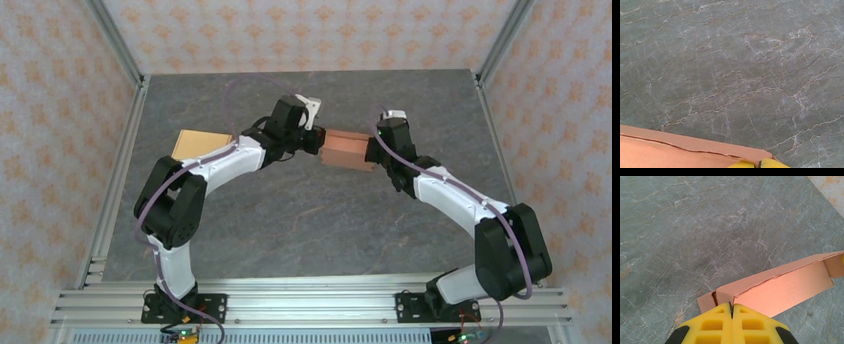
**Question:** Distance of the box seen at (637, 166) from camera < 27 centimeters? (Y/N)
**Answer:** Y

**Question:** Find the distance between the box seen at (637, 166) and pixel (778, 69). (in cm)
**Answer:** 17.6 centimeters

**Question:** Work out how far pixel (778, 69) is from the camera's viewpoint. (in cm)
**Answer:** 26.1 centimeters

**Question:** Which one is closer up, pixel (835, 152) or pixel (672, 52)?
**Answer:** pixel (835, 152)

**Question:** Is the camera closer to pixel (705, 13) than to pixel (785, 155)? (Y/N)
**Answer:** N

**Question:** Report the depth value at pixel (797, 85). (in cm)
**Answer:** 24.7 centimeters

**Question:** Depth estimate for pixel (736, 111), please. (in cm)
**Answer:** 24.9 centimeters

